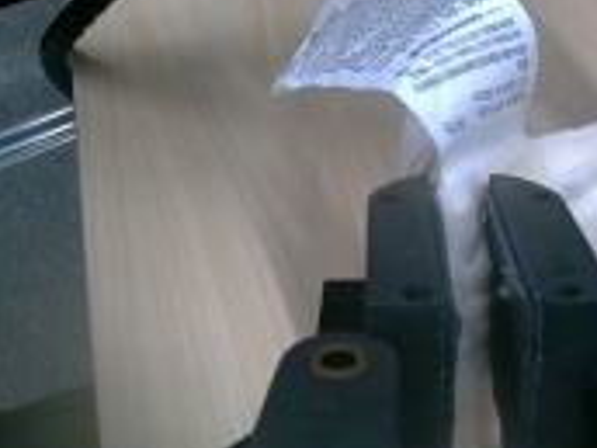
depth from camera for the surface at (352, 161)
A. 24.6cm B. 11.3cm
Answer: A.
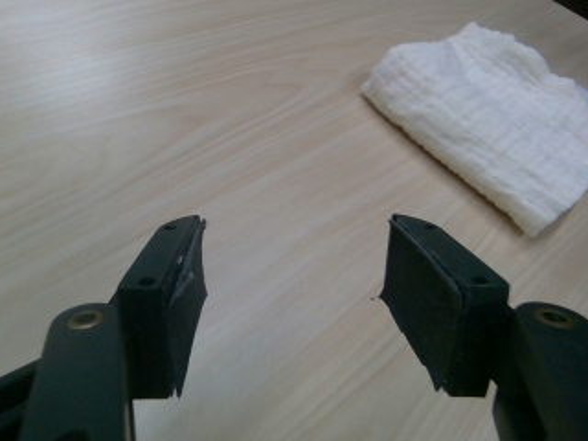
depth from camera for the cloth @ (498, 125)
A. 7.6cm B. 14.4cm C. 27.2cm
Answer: C.
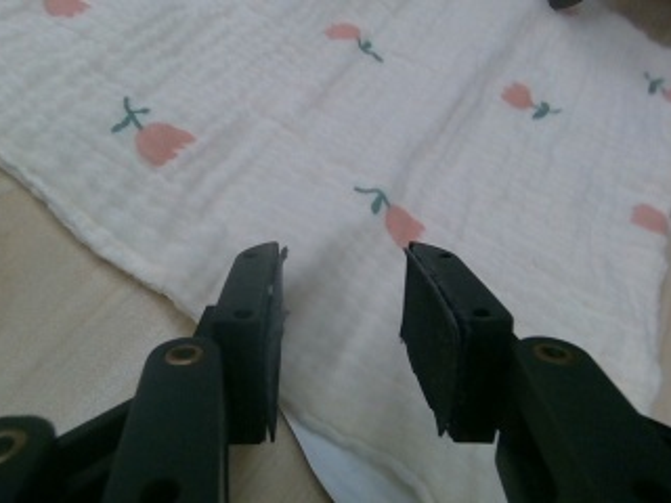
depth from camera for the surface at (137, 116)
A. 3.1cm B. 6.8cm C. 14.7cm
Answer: C.
